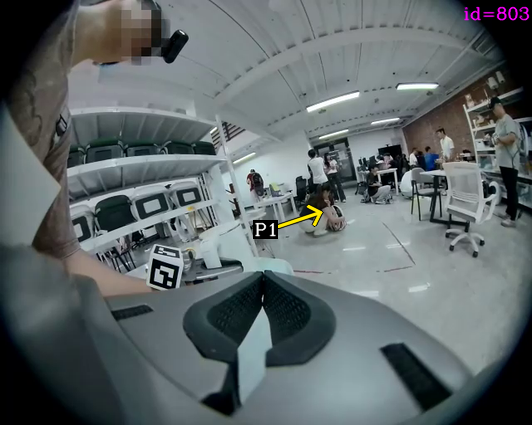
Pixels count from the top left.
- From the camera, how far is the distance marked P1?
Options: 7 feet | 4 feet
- 7 feet
